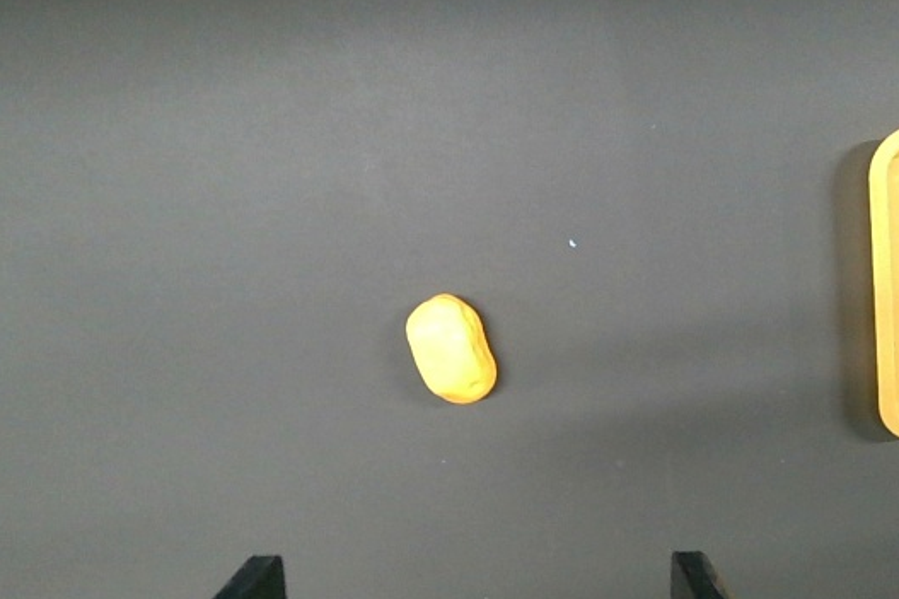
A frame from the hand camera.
**What size is the potato along its longest edge (inches)? Round it. Use a full sentence.**
The longest measurement of the potato is around 4 in.

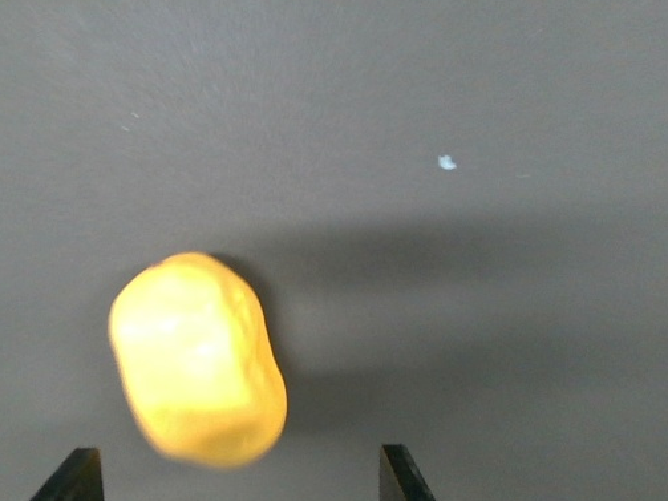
**What size is the small oval yellow-tan potato along its longest edge (inches)? Round it. Use a full sentence.**
The longest measurement of the small oval yellow-tan potato is around 3 in.

